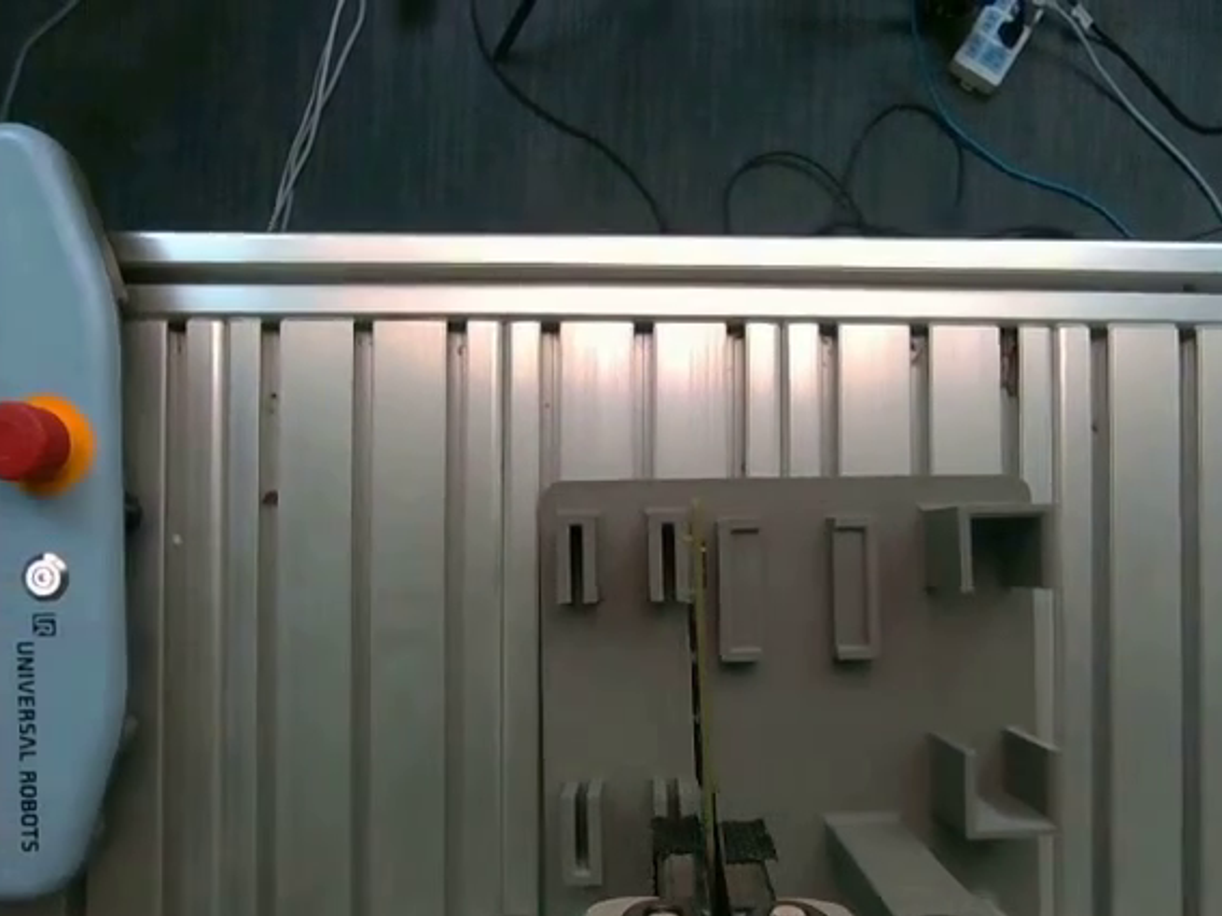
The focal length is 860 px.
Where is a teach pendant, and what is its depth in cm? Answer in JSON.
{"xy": [44, 537], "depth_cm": 31.9}
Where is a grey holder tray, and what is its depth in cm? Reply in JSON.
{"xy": [873, 712], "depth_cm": 35.8}
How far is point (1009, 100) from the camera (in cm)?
123.4
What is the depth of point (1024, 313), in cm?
37.1
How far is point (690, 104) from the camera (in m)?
1.221
